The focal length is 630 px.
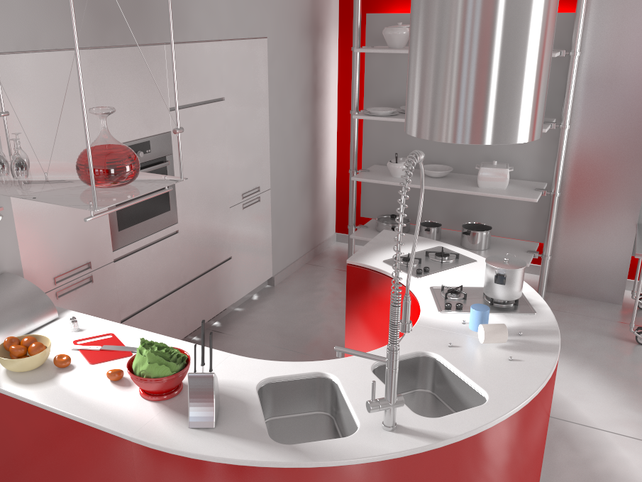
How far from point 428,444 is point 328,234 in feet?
14.2

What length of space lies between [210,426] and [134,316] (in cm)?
188

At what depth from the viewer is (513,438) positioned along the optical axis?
2.29 m

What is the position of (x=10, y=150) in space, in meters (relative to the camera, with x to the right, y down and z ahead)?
(-1.31, -0.38, 2.64)

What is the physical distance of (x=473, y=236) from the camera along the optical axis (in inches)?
199

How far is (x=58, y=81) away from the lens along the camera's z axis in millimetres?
3043

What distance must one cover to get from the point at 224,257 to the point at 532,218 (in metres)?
2.57

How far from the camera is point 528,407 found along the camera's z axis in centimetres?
232

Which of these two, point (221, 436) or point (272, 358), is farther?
point (272, 358)

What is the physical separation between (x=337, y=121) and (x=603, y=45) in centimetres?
241

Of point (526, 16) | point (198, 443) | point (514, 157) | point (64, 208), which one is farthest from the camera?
point (514, 157)

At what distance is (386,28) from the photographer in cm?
488

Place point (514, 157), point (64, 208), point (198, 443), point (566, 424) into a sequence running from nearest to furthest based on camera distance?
1. point (198, 443)
2. point (64, 208)
3. point (566, 424)
4. point (514, 157)

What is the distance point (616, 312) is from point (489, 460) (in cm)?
326

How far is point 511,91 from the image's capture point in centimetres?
271

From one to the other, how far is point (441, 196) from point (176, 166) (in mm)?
2530

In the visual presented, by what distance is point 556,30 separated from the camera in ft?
15.7

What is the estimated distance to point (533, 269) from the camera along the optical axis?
5.68m

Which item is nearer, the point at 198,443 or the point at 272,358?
the point at 198,443

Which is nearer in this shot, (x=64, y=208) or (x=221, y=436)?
(x=221, y=436)

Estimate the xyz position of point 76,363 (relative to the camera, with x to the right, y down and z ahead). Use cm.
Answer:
(-98, 49, 249)

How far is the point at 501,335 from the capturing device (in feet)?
8.52

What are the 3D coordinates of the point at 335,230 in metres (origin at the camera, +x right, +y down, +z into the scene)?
(0.14, -0.11, 6.46)
